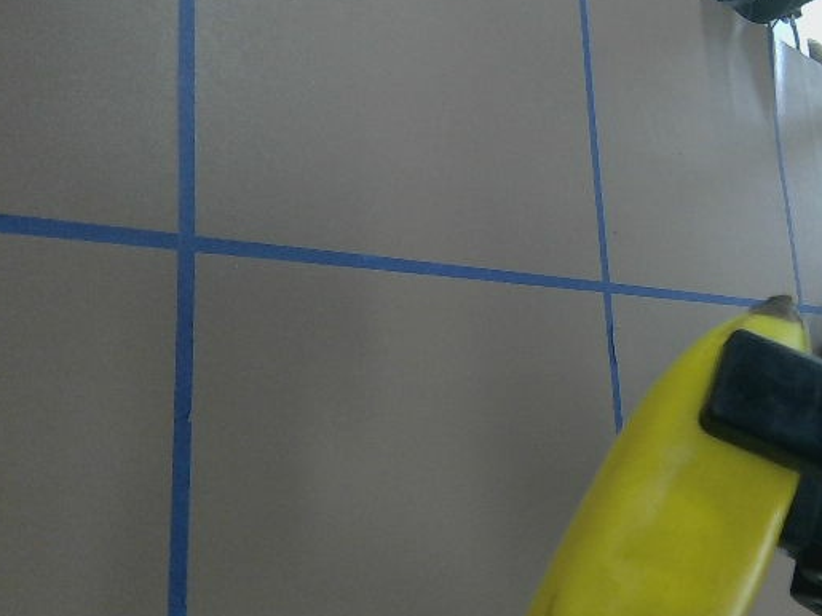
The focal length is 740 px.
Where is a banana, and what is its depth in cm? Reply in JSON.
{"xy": [664, 552], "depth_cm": 18.0}
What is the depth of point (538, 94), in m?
0.69
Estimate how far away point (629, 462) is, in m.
0.19
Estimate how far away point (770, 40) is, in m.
1.05
